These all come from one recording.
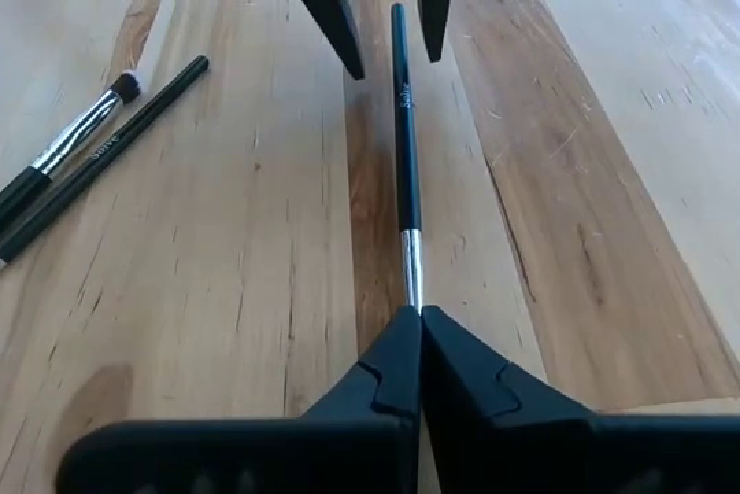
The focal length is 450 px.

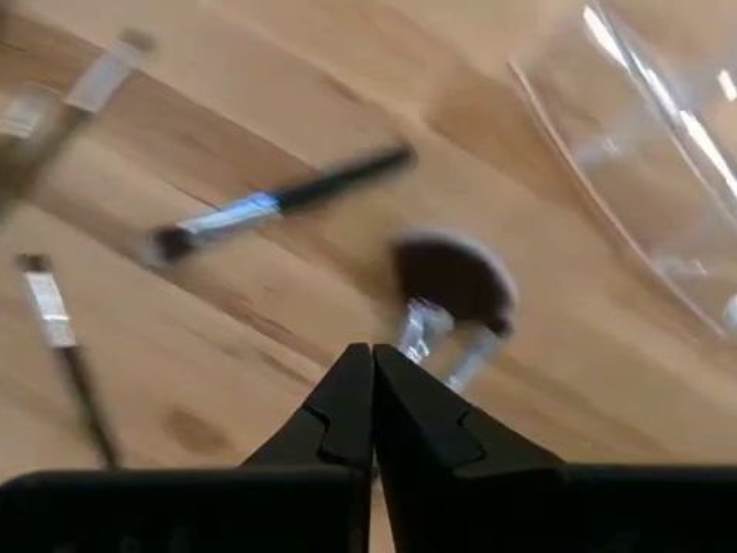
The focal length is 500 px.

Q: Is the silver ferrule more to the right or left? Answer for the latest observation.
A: left
